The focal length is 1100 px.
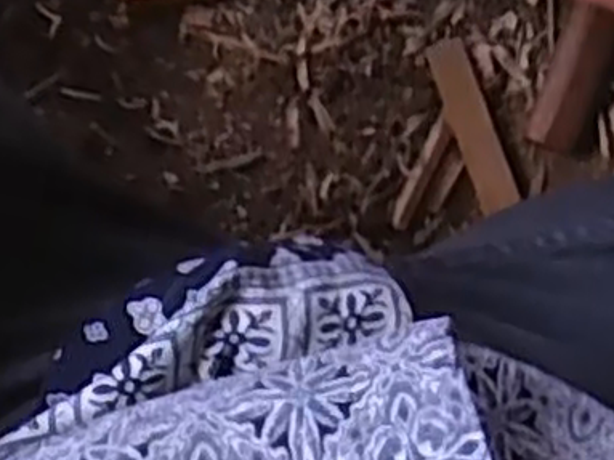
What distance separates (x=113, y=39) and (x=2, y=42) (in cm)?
5.4

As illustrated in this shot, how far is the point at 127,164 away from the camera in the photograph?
1.734 feet

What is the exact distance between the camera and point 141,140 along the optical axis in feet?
1.741

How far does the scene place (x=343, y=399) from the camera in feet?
0.839

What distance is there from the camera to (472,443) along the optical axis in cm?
23.8

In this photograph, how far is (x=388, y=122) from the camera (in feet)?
1.783

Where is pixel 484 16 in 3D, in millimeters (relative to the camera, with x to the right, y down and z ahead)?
(88, -105, 542)

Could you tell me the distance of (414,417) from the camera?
24.6 centimetres

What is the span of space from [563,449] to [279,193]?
284mm

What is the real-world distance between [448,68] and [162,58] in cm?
13.9

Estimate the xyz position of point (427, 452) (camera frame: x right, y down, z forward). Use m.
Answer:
(0.026, 0.048, 0.241)

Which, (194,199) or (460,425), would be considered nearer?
(460,425)

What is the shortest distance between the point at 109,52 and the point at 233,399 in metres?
0.305

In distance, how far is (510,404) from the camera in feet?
0.889

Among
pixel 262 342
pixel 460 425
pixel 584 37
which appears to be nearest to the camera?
pixel 460 425

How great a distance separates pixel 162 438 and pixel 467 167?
1.033ft

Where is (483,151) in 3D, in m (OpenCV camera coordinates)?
(0.085, -0.038, 0.536)

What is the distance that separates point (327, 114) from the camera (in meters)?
0.539

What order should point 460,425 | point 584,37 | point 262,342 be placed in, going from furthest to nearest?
point 584,37
point 262,342
point 460,425

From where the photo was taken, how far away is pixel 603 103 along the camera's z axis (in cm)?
54.7

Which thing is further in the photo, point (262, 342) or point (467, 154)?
point (467, 154)

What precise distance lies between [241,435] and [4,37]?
0.334m

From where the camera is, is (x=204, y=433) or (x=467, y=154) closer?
(x=204, y=433)
